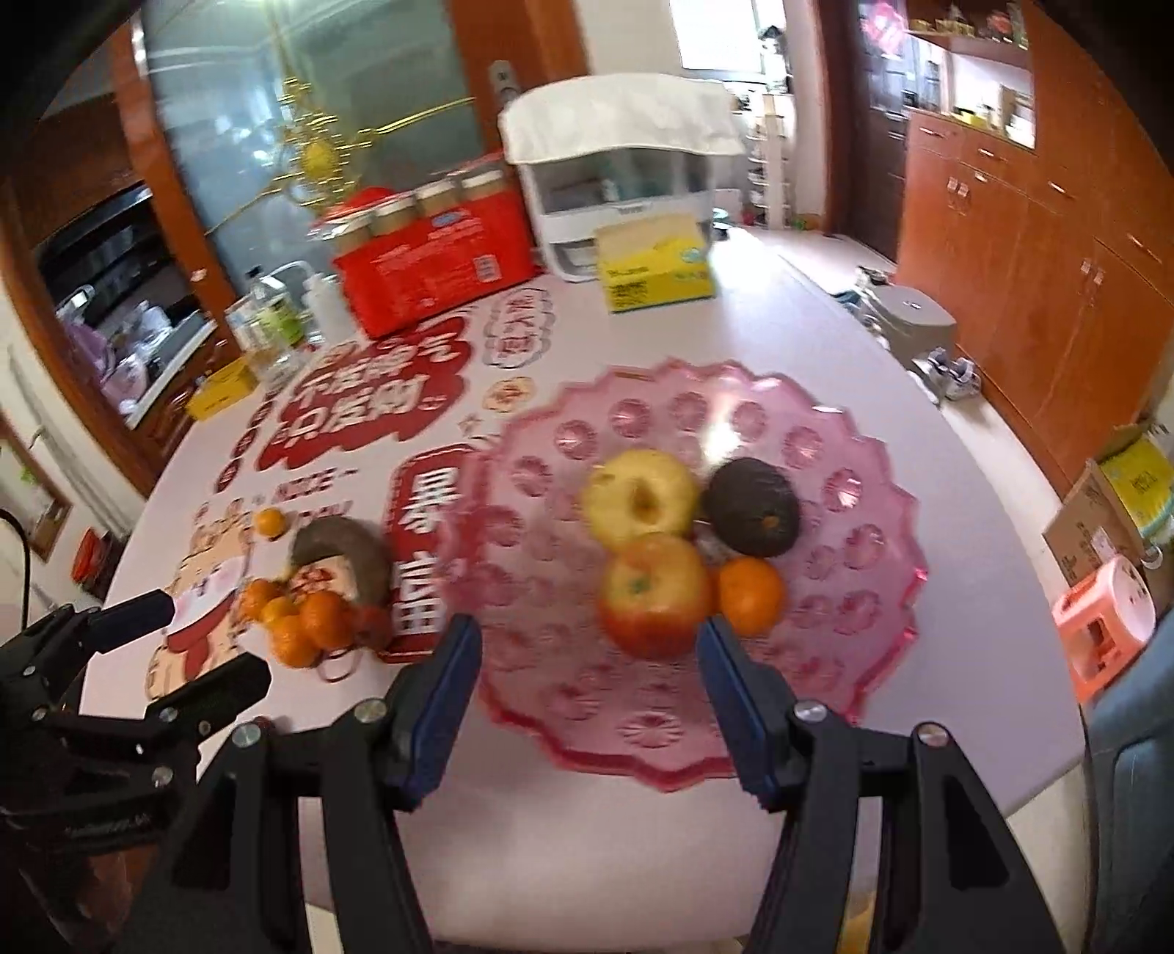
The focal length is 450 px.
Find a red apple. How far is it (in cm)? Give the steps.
Position in the image: (652, 595)
Edges: (653, 659), (660, 533)
Size in pixels = √((660 − 653)² + (659 − 533)²) = 126 px
Actual size ≈ 6.5 cm
Depth = focal length × actual size ÷ size in pixels = 450 × 6.5 ÷ 126 = 23.2 cm
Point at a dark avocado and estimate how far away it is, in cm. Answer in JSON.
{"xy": [748, 505], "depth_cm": 23.0}
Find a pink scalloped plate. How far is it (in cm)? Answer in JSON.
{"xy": [872, 470], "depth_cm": 23.0}
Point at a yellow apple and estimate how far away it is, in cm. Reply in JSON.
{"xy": [638, 500], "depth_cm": 26.1}
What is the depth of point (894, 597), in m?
0.184
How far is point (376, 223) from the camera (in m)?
0.492
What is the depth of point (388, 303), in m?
0.567
